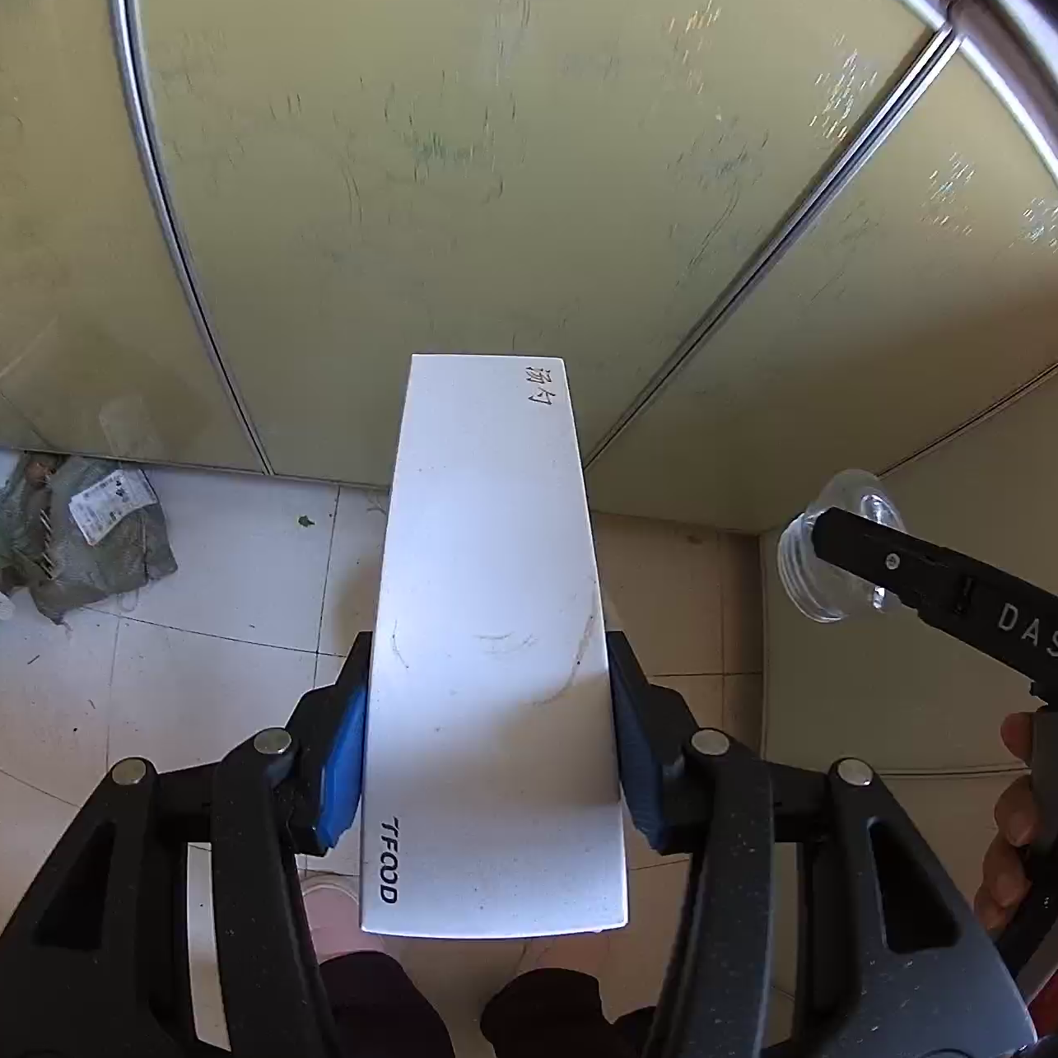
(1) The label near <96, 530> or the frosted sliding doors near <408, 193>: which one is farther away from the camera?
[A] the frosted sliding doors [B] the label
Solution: [B] the label
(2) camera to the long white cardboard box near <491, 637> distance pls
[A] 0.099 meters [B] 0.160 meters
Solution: [A] 0.099 meters
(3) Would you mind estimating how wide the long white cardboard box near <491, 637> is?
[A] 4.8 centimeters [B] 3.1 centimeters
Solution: [A] 4.8 centimeters
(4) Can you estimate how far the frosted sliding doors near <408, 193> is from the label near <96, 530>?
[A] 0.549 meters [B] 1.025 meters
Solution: [A] 0.549 meters
